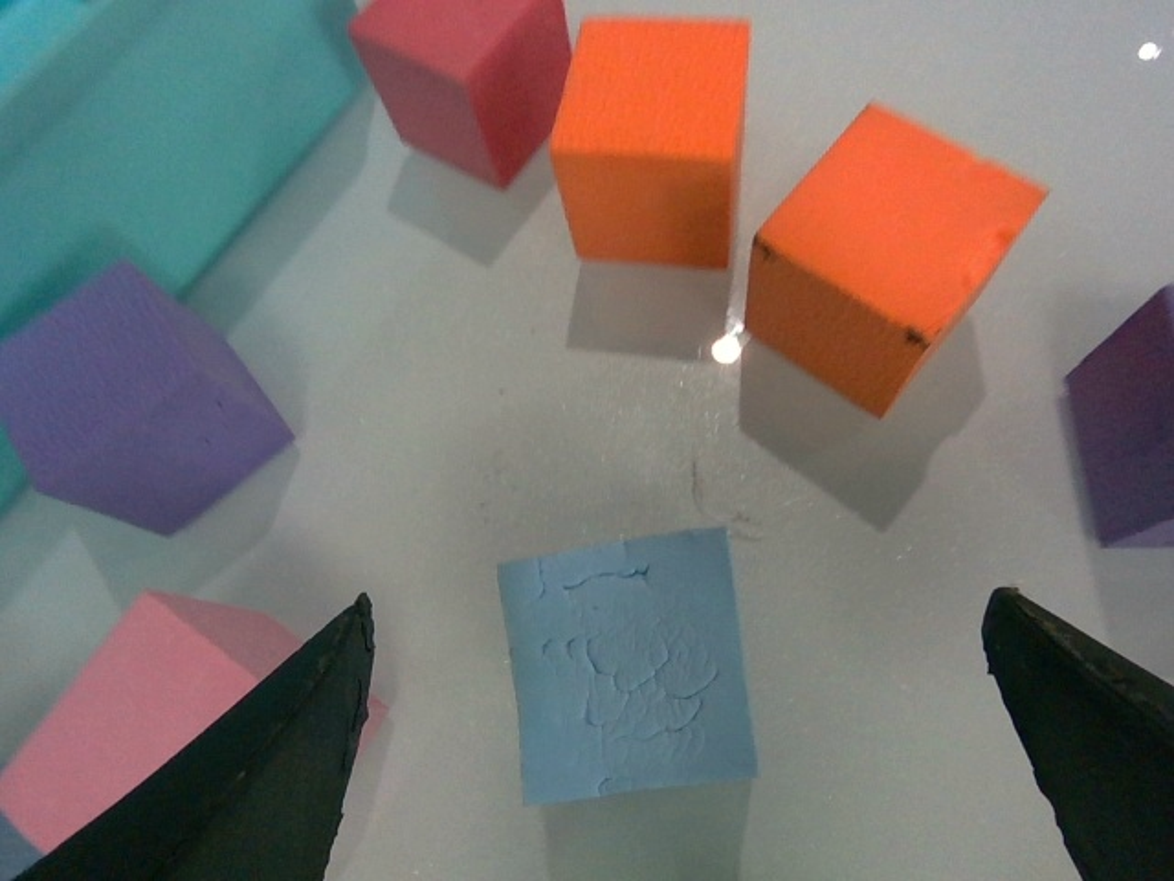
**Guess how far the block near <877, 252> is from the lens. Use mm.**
It's 210 millimeters away.

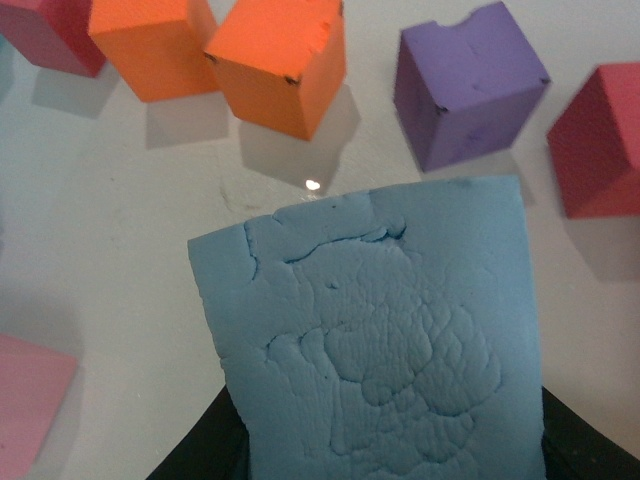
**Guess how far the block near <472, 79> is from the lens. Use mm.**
It's 201 millimeters away.

